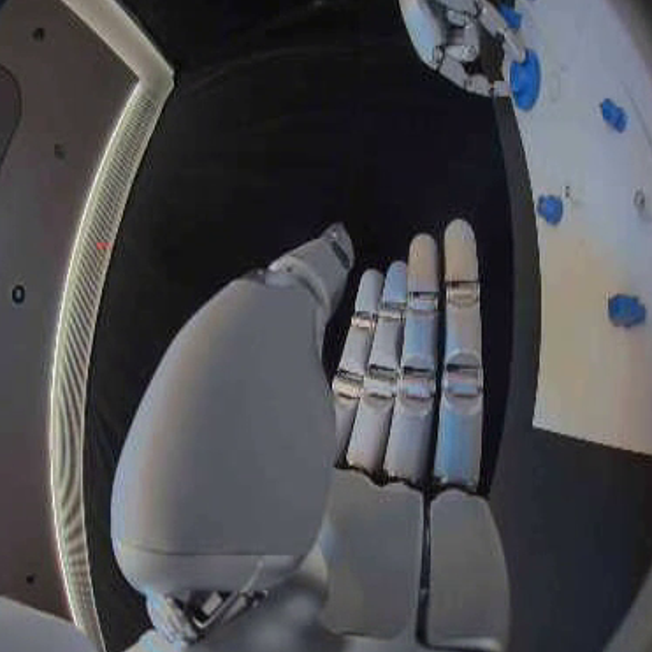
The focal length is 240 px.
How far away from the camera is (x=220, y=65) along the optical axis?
37.14 inches

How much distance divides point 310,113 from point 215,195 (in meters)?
0.396

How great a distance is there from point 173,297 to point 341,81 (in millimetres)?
837

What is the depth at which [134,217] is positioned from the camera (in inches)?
36.76

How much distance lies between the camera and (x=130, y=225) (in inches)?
36.71

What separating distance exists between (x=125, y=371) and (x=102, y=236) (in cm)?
72.1

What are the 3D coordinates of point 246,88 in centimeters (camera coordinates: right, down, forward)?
(-31.7, -83.1, 80.6)

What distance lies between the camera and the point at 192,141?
860 millimetres

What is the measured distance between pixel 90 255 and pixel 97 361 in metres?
0.482

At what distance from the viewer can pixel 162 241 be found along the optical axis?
0.798m

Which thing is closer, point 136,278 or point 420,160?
point 420,160

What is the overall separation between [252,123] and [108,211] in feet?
3.226

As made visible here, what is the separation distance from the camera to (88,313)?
0.906 meters

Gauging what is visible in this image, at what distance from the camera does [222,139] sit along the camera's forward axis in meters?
0.785

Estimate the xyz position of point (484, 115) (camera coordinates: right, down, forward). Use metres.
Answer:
(0.498, -0.504, 0.537)

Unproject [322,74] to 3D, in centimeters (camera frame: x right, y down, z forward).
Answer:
(1.0, -72.6, 68.6)

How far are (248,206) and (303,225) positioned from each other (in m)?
0.206

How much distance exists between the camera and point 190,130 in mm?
889

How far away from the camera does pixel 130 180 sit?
1016 millimetres

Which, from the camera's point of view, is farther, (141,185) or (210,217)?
(141,185)
